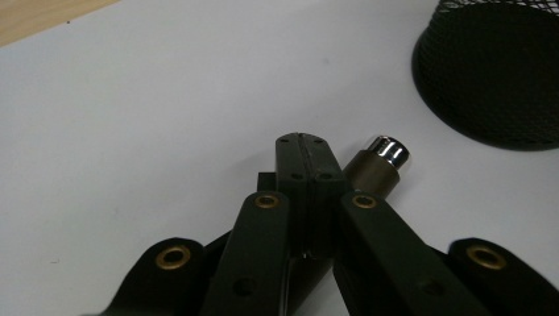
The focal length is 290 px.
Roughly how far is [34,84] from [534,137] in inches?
9.56

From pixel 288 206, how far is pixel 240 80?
95 mm

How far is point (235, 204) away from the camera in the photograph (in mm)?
120

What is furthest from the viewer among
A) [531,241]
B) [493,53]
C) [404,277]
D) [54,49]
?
[54,49]

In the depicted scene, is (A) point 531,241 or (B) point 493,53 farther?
(B) point 493,53

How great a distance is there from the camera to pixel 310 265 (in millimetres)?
90

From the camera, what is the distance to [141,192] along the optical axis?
0.126 metres

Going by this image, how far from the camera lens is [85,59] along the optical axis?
0.161 meters

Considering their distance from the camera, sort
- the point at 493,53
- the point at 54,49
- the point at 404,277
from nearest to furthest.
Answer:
the point at 404,277 → the point at 493,53 → the point at 54,49

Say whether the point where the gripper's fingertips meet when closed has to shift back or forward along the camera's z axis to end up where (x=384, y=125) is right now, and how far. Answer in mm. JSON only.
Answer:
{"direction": "forward", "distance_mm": 18}

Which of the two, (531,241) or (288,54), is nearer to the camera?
(531,241)

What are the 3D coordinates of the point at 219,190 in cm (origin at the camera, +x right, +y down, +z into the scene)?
(-2.6, 1.4, 12.4)

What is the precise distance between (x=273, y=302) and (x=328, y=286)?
60mm

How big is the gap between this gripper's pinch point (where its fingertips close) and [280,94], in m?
0.046

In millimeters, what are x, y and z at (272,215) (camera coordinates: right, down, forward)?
(-2, 13, 67)

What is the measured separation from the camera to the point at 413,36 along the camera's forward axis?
149 millimetres

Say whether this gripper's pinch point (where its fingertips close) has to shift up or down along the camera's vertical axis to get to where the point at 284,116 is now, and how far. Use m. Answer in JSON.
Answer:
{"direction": "up", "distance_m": 0.022}

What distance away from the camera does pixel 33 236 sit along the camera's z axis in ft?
0.399

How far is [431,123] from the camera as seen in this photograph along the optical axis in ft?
0.423

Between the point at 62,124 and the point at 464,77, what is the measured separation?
0.633ft

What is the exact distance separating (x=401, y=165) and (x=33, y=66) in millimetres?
200

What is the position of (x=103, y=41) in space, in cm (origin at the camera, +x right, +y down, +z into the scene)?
(-10.3, -6.8, 16.6)

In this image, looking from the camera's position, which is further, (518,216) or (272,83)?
(272,83)

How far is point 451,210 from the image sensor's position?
4.45 inches

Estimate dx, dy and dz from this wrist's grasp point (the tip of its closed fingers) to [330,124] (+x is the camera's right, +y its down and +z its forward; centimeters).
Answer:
(1.3, -1.8, 2.0)

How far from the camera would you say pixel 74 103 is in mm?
149
